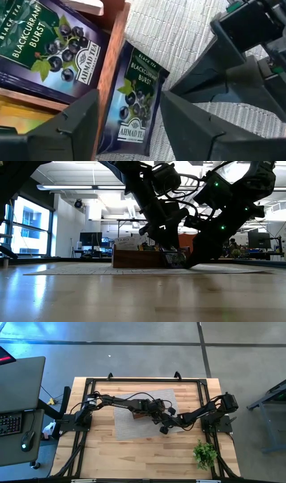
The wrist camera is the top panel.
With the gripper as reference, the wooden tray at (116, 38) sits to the left.
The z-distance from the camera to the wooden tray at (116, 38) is 122 mm.
